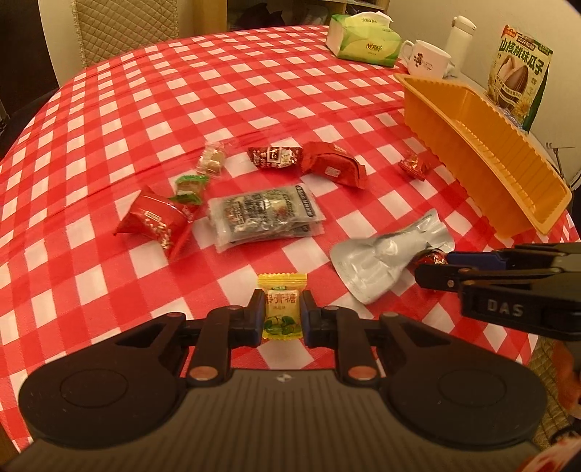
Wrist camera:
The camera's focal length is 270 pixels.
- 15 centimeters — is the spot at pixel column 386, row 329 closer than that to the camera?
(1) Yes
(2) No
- (1)
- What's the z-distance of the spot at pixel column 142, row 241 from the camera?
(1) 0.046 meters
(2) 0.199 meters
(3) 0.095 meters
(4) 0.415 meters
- (2)
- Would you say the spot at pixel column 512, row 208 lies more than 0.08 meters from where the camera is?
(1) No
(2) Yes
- (2)
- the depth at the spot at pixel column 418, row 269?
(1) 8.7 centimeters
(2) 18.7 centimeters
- (2)
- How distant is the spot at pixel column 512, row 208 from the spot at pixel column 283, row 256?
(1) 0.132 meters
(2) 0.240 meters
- (2)
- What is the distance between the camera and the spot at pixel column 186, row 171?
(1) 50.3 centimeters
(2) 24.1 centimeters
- (2)
